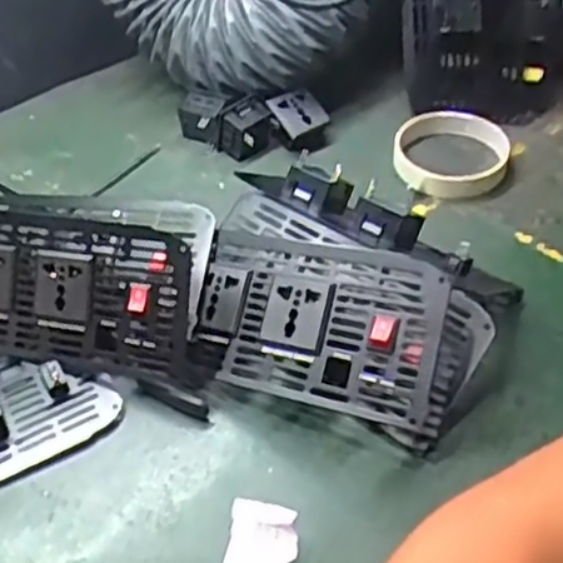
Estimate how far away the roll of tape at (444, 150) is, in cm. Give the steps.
Edge pixels: (392, 155), (510, 155)
Real size: about 9.1 cm
Size in pixels = 510 - 392 = 118 px
Focal length: about 850 px
Depth = focal length * real size / size in pixels = 850 * 9.1 / 118 = 65.6 cm
